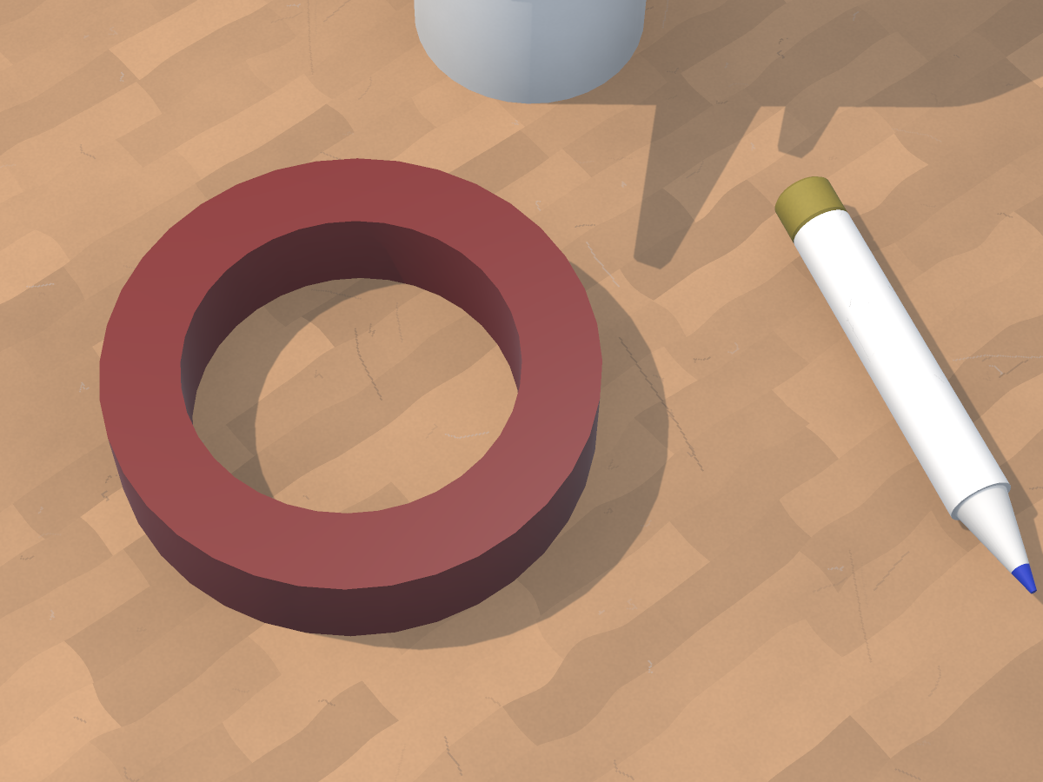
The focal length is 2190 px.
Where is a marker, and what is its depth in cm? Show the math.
Position in the image: (904, 370)
Endpoints: (793, 183), (1034, 592)
Span in the image = √((1034 − 793)² + (592 − 183)²) = 475 px
Real span ≈ 11.5 cm
Distance from the camera = focal length × real span ÷ span in the image = 2190 × 11.5 ÷ 475 = 53.0 cm
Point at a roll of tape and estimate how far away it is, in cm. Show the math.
Position in the image: (315, 245)
Endpoints: (99, 379), (598, 414)
Span in the image = √((598 − 99)² + (414 − 379)²) = 500 px
Real span ≈ 11.1 cm
Distance from the camera = focal length × real span ÷ span in the image = 2190 × 11.1 ÷ 500 = 48.6 cm
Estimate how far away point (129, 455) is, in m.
0.476
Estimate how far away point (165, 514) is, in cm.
46.8
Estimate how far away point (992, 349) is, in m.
0.521
